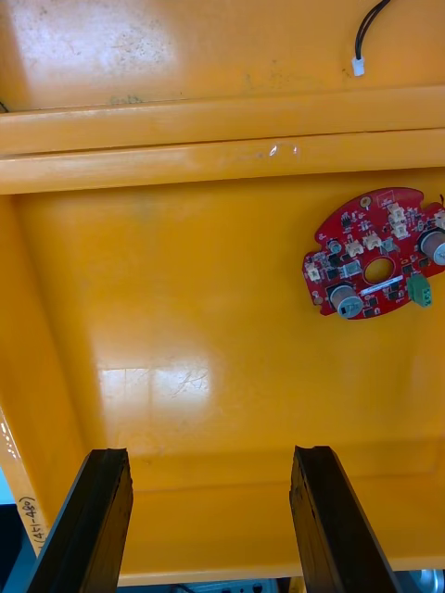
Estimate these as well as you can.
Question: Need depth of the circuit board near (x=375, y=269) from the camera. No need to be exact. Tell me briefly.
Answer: Looking through the camera, the circuit board near (x=375, y=269) is about 9 inches away.

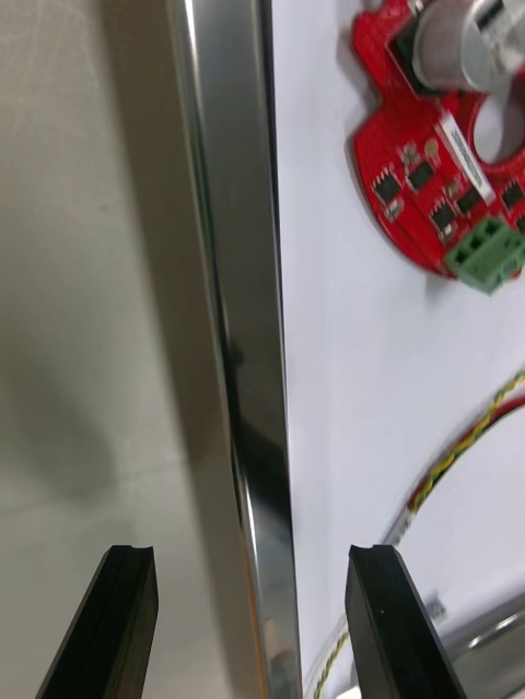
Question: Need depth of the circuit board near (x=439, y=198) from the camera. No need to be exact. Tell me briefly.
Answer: Looking through the camera, the circuit board near (x=439, y=198) is about 4 inches away.

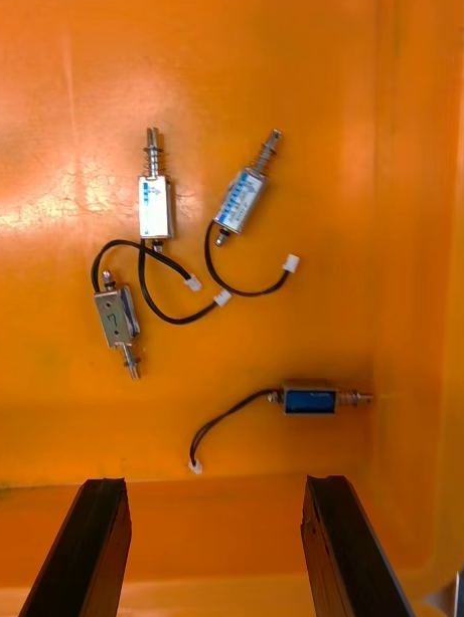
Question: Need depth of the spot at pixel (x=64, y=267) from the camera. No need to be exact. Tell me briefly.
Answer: Looking through the camera, the spot at pixel (x=64, y=267) is about 8 inches away.

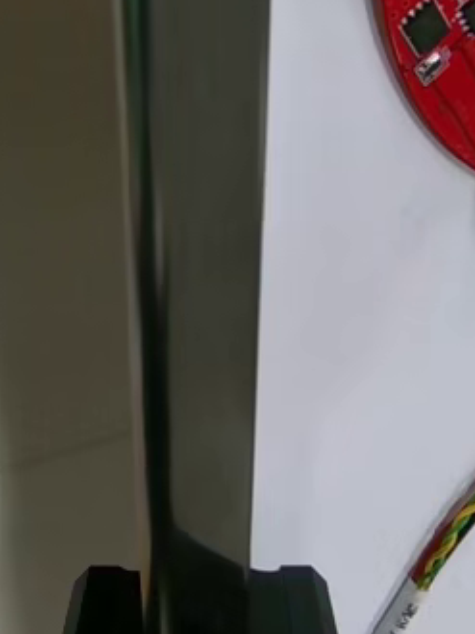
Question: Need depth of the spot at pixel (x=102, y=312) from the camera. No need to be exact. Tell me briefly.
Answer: Looking through the camera, the spot at pixel (x=102, y=312) is about 5 inches away.

